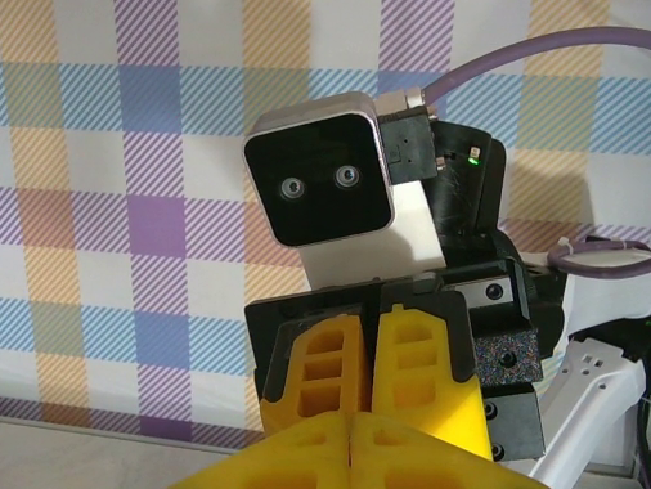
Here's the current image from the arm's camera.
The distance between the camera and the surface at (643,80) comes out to 57 centimeters.
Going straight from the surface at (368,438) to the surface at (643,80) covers 64 centimeters.
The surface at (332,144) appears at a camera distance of 15 centimeters.
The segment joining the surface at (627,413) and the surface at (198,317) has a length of 61 centimeters.
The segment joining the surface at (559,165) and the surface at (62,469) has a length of 74 centimeters.
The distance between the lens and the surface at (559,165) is 60 centimeters.
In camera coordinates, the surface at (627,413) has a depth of 65 centimeters.
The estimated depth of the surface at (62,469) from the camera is 66 centimeters.
